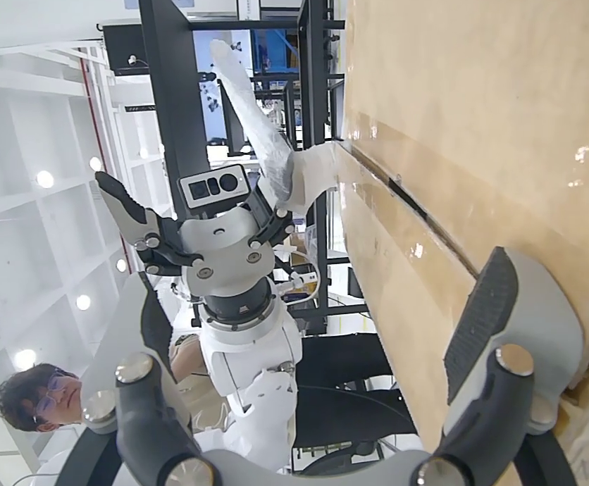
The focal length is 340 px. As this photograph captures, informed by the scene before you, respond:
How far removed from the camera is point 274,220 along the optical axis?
0.256 m

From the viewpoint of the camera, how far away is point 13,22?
326.1 cm

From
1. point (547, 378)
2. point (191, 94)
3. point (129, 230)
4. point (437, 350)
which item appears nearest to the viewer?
point (547, 378)

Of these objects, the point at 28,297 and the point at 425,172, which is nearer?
the point at 425,172

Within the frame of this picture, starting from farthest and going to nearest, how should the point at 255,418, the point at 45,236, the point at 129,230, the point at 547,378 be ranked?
1. the point at 45,236
2. the point at 255,418
3. the point at 129,230
4. the point at 547,378

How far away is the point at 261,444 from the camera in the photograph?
38.3cm

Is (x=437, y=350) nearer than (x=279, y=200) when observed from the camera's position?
Yes

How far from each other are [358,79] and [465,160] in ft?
0.509

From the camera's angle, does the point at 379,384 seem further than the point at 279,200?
Yes

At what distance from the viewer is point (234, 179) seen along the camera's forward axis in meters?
0.347

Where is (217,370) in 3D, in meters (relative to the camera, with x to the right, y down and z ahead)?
(-0.076, 0.129, 0.349)

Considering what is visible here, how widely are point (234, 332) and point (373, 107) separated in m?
0.218

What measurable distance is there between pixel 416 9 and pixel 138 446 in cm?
18.2

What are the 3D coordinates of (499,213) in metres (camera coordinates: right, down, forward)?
(0.063, -0.008, 0.099)

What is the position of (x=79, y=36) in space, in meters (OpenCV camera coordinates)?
(-2.048, -1.936, 3.328)

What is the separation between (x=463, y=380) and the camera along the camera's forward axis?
0.075 metres

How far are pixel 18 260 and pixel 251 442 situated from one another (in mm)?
4799

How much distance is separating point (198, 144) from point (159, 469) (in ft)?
3.037

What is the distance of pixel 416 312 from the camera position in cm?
16.5

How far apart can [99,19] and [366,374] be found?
3.933 metres

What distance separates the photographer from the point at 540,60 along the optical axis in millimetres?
76

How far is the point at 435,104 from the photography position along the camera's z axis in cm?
13.4

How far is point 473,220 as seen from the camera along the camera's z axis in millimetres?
114
